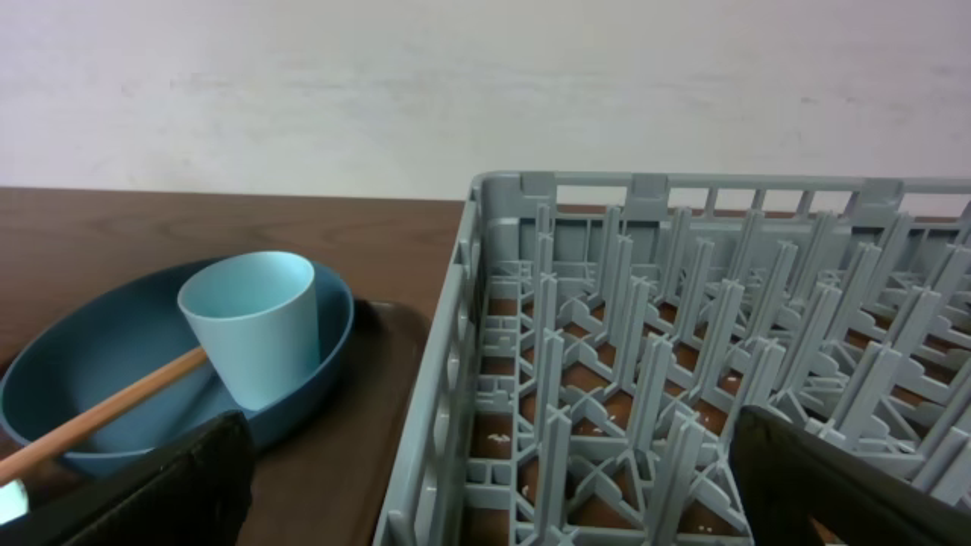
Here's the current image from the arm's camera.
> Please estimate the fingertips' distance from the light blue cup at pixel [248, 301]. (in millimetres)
260 millimetres
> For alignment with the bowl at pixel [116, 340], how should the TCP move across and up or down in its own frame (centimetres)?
25.4 centimetres left, 11.3 centimetres down
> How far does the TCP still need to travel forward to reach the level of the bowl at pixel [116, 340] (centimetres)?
21.3 centimetres
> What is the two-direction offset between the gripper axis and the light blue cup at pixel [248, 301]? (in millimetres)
148 millimetres left, 74 millimetres down
